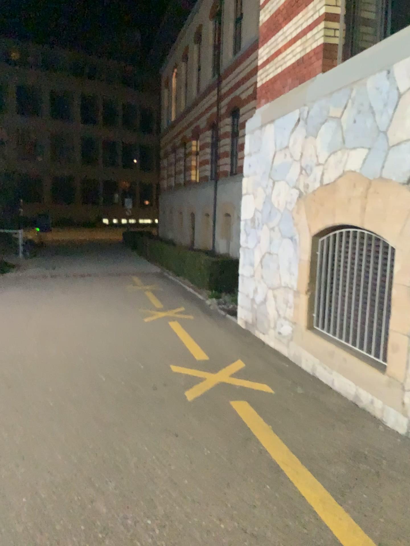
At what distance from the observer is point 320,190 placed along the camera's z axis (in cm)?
444

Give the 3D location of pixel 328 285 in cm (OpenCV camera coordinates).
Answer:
(120, 18, 442)

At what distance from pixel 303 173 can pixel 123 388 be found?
280 centimetres

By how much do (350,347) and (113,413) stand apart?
7.00 ft

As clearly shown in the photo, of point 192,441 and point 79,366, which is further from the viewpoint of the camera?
point 79,366

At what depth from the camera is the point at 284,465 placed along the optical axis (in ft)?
9.41

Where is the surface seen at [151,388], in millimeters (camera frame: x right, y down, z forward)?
(-485, 1119, 4223)

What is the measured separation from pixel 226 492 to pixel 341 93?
11.0 ft

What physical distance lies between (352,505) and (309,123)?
3481mm

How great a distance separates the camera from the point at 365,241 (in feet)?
12.9

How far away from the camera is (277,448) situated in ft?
10.2

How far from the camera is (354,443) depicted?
315 centimetres

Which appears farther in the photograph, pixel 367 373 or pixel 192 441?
pixel 367 373

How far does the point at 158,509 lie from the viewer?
8.01 feet

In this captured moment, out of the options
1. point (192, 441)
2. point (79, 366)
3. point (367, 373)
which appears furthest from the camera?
point (79, 366)

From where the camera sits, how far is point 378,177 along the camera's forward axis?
3525 mm

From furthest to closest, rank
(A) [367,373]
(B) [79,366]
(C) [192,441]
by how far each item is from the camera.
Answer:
(B) [79,366], (A) [367,373], (C) [192,441]

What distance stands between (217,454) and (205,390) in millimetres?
1138

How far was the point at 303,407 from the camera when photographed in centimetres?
380

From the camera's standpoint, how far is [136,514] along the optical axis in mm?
2406

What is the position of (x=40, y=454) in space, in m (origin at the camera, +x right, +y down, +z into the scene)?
(-1.08, 1.24, 3.03)

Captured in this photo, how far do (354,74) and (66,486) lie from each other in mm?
3743
